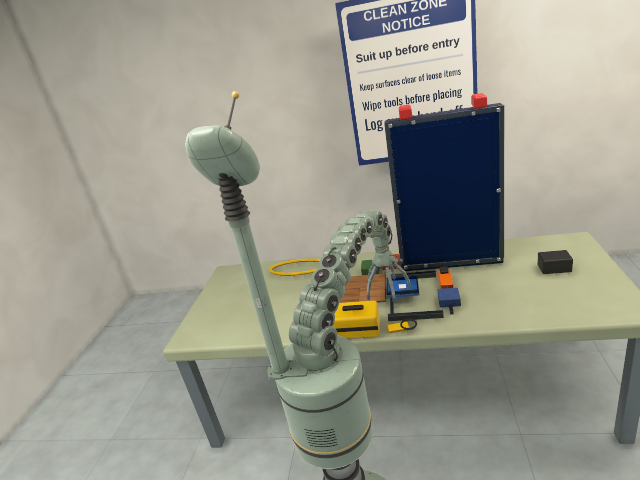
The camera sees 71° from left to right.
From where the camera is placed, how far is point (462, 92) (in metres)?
2.981

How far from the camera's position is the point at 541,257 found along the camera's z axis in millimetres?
2282

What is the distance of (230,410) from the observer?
9.326 ft

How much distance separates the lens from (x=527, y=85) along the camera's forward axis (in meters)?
3.117

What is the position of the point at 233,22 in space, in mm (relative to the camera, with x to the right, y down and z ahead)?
(-611, -1537, 3177)

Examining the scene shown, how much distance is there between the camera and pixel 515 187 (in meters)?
3.456

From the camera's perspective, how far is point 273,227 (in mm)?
3893

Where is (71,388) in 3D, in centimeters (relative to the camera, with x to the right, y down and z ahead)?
(-183.6, 109.7, 332.1)

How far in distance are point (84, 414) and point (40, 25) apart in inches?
112.13

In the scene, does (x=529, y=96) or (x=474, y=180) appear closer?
(x=474, y=180)

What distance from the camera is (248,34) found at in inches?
126.02

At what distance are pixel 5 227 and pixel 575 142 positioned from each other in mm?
4086

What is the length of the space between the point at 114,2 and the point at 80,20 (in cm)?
31.5

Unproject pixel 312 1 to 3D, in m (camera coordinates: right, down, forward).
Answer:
(-0.051, -1.619, 3.052)

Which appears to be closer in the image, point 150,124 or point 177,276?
point 150,124

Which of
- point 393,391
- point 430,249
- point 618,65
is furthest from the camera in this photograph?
point 618,65

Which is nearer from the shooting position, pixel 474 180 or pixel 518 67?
pixel 474 180

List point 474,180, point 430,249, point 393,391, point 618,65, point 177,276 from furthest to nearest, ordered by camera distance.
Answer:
point 177,276, point 618,65, point 393,391, point 430,249, point 474,180

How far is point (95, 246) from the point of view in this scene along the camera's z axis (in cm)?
400.5

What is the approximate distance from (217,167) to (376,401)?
2026mm

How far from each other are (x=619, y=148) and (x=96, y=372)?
13.820 ft

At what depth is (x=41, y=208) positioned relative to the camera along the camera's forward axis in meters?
3.456

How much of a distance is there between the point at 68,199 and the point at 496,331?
11.317 ft
